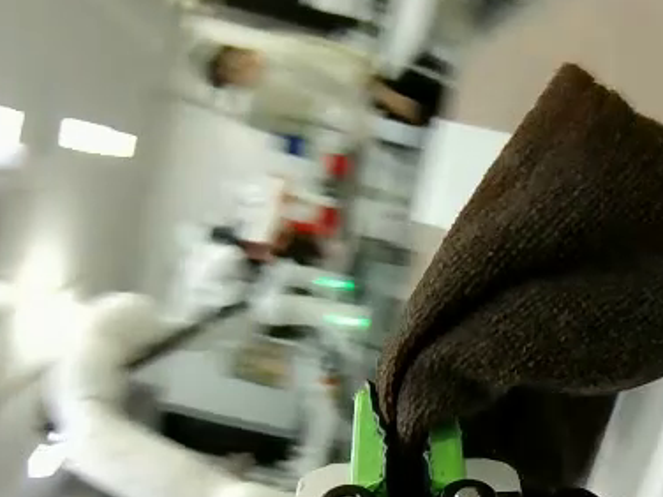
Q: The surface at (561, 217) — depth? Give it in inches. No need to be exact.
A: 5 in
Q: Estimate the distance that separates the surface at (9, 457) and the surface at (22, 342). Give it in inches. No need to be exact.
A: 28 in
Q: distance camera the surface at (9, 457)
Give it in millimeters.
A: 3380 mm
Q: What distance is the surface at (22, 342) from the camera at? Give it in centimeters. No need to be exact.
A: 345 cm
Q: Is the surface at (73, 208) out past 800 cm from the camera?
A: No
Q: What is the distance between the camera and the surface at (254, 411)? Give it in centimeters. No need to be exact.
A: 538 cm
